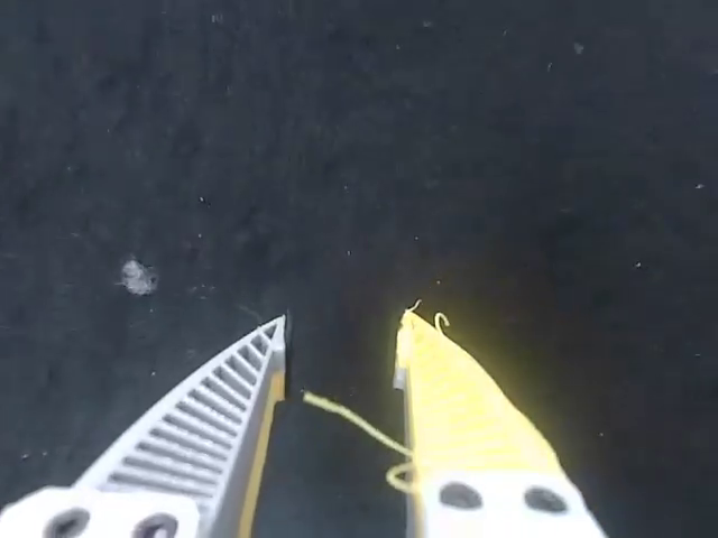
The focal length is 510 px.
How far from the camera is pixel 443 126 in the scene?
20.0 cm

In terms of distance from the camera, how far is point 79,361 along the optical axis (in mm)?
162

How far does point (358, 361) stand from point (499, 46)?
5.59 inches

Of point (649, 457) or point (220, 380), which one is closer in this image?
point (220, 380)

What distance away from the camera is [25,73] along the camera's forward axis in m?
0.181

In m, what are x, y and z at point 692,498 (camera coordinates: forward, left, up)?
(0.181, -0.124, -0.085)

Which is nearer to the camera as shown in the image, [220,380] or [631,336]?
[220,380]

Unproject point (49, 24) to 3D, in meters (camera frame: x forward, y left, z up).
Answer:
(0.186, 0.108, 0.087)

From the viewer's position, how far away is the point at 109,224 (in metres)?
0.173

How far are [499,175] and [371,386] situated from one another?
0.095 m

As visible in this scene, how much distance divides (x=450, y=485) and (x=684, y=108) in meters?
0.216

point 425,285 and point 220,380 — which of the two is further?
point 425,285

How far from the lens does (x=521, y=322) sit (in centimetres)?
18.7

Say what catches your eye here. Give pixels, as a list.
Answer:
- thin yellow string (327, 404)

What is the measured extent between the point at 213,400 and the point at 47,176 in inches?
4.70

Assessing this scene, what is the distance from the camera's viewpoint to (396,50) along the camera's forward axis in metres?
0.204

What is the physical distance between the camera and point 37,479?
154mm

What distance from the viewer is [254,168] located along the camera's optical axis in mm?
184
